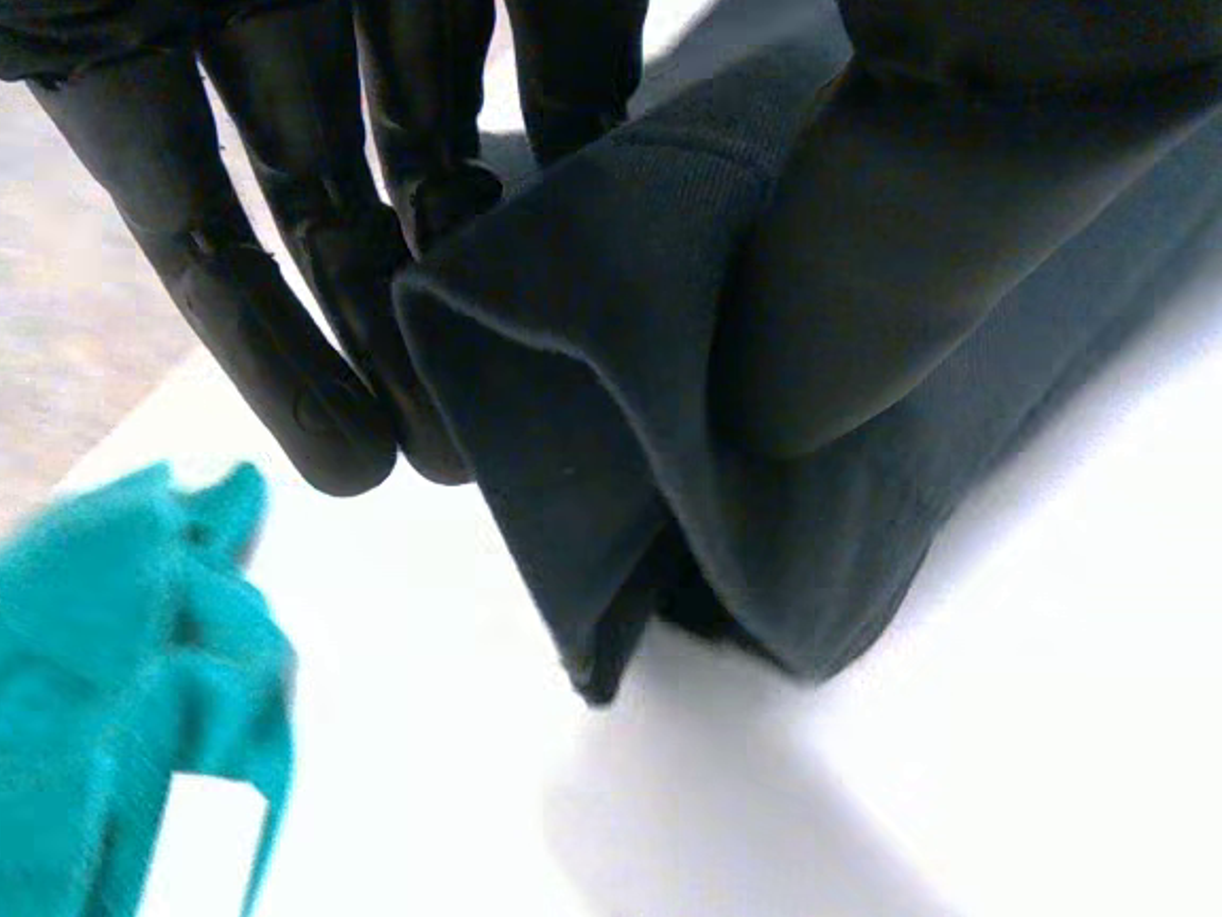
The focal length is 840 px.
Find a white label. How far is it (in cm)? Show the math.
Position in the image: (206, 856)
Edge pixels: (155, 850), (251, 875)
Span in the image = sqrt((251 - 155)^2 + (875 - 850)^2) = 99 px
True span: about 3.1 cm
Distance = focal length * true span / span in the image = 840 * 3.1 / 99 = 26.3 cm
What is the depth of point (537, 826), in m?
0.230
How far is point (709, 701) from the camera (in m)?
0.226
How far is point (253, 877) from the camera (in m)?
0.267
